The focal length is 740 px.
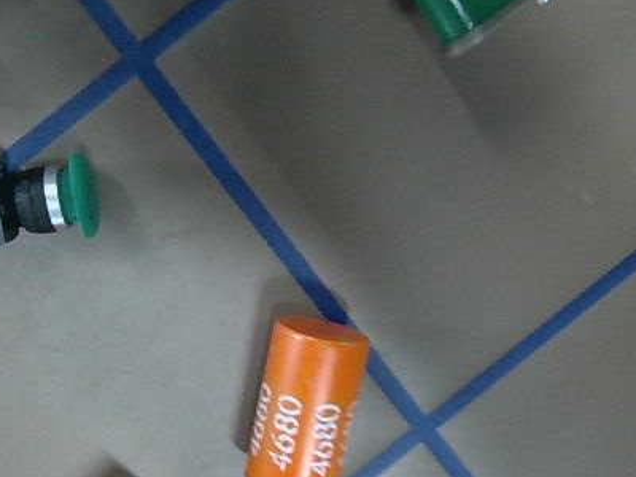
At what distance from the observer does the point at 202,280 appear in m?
0.358

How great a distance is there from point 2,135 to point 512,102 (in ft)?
0.807

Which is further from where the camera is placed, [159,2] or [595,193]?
[595,193]

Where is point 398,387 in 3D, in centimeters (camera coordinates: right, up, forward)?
(4.2, -7.8, 38.8)

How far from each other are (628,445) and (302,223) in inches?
8.97

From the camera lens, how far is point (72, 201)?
1.014 feet

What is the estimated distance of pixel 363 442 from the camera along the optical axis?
388 mm

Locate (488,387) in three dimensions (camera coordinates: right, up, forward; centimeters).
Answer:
(9.1, -8.0, 39.9)

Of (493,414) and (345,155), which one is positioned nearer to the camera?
(345,155)

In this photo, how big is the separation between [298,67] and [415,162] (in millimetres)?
75

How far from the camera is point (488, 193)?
0.383 m

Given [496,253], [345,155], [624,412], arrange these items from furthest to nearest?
[624,412] > [496,253] > [345,155]

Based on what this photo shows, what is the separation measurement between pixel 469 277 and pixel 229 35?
0.171 meters

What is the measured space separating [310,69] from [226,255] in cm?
9.8

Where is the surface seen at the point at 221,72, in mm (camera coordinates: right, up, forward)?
(-45, 78, 345)

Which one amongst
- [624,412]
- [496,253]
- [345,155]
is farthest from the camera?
[624,412]

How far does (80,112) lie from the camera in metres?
0.334

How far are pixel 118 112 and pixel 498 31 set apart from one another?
187 millimetres

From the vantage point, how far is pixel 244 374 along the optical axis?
1.211ft

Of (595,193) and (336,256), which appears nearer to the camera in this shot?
(336,256)

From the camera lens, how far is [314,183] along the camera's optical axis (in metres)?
0.362

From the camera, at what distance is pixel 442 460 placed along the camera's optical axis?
399mm

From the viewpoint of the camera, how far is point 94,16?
0.330 m
